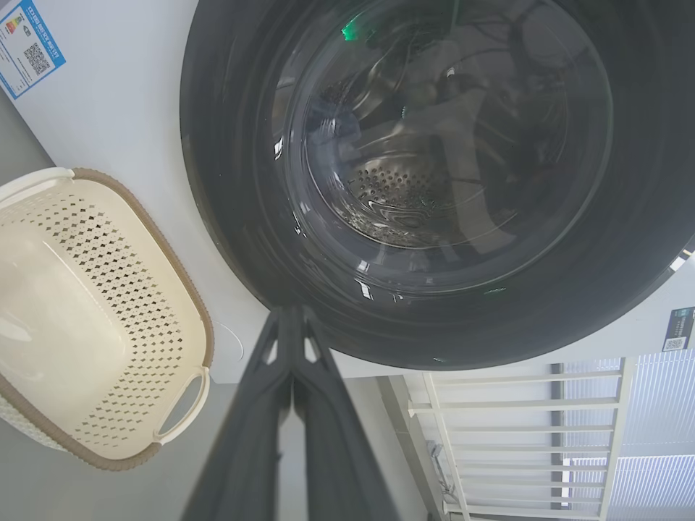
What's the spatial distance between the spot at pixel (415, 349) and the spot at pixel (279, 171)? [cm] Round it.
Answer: ~25 cm.
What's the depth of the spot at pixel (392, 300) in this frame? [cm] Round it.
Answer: ~40 cm.
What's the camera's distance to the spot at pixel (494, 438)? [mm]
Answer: ~1607 mm.
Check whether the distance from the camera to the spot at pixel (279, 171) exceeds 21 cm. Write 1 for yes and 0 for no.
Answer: 1
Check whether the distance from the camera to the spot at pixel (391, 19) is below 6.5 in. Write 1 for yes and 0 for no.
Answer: 0
